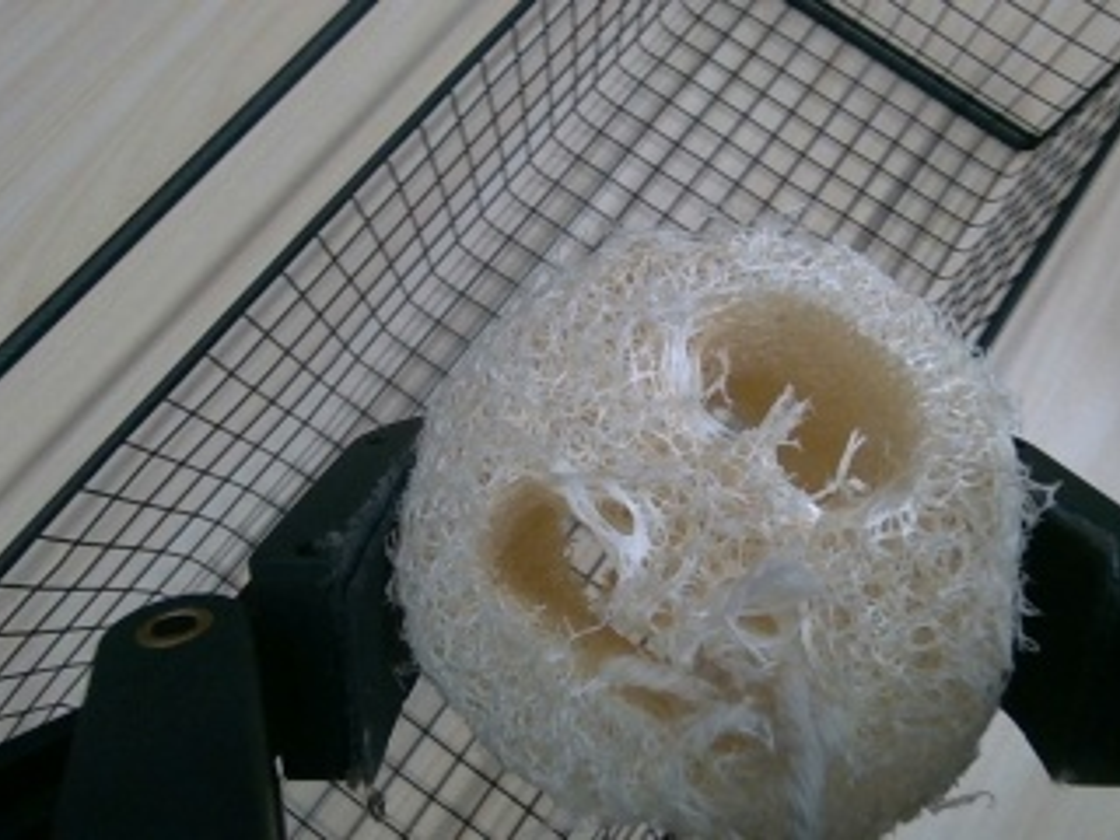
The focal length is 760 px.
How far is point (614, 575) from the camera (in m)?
0.07
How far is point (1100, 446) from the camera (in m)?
0.26
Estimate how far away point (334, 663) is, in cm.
6.9
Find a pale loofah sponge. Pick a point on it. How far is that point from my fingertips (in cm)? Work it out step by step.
Where the fingertips would meet: pixel (680, 470), depth ≈ 11.4 cm
Pale loofah sponge: pixel (715, 498), depth ≈ 6.9 cm
Ahead = object depth − fingertip depth = 6.9 − 11.4 = -4.5 cm
Right of the fingertips ≈ -0.1 cm
Down from the fingertips ≈ 0.0 cm
Distance = √(ahead² + right² + down²) = √((-4.5)² + (-0.1)² + 0.0²) = 4.5 cm
